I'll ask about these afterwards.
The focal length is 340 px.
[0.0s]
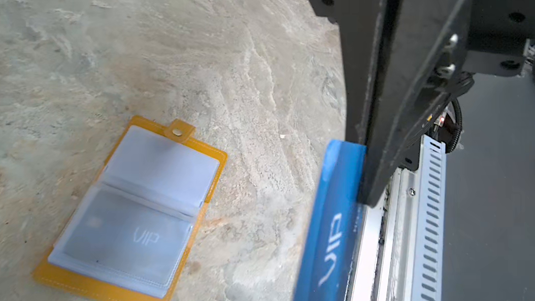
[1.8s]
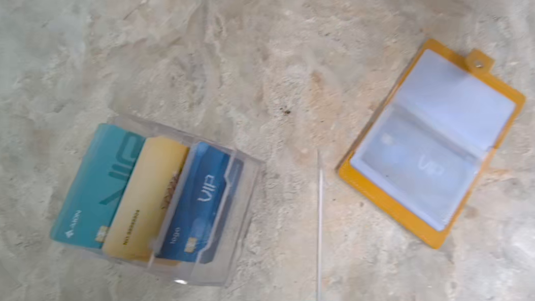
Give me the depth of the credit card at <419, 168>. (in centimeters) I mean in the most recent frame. 30.2 cm
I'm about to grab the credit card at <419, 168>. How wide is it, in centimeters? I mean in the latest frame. 6.8 cm
